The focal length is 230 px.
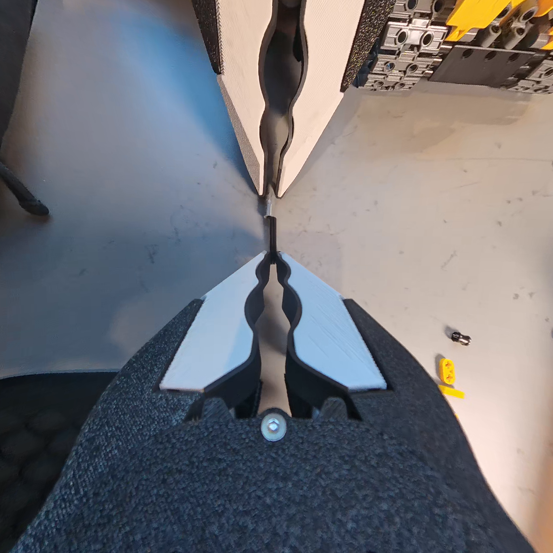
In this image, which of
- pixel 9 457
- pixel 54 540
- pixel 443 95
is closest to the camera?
pixel 54 540

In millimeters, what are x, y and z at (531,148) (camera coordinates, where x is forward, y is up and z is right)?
(183, 101, 201)

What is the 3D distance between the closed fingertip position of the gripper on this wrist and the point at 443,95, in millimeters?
187

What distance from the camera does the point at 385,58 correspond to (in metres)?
0.15

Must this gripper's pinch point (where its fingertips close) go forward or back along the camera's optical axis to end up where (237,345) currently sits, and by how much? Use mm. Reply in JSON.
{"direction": "back", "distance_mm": 77}

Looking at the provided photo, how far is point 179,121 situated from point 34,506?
23.0 centimetres

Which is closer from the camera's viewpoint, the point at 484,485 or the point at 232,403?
the point at 484,485

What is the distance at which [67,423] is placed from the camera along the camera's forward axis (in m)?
0.12

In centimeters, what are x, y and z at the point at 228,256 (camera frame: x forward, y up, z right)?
(15.5, 1.4, -3.2)

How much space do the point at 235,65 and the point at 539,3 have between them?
0.18m

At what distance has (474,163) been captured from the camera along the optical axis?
17.8 centimetres

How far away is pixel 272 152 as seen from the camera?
0.17 m

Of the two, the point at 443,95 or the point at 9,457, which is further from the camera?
the point at 443,95

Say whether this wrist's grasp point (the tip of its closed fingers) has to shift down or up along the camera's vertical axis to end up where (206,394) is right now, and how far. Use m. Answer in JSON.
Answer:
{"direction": "down", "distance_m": 0.046}

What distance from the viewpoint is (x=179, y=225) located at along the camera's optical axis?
154 mm

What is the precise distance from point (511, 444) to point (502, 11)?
26.8 cm

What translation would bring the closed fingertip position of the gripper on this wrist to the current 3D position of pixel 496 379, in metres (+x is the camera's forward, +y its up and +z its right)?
(0.006, -0.085, 0.150)

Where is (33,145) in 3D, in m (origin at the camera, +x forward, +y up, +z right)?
(0.152, 0.086, -0.160)

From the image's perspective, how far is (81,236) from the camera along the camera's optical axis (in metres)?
0.15

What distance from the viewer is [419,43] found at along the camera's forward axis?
14.2 cm

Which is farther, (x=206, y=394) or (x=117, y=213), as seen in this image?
(x=117, y=213)

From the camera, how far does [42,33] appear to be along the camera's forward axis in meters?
0.16

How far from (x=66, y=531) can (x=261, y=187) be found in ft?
0.50

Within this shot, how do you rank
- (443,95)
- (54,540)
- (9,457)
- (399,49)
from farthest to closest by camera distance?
1. (443,95)
2. (399,49)
3. (9,457)
4. (54,540)

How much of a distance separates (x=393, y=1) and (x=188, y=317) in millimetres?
155

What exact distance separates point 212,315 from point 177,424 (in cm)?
3.8

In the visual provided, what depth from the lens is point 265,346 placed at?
5.89 inches
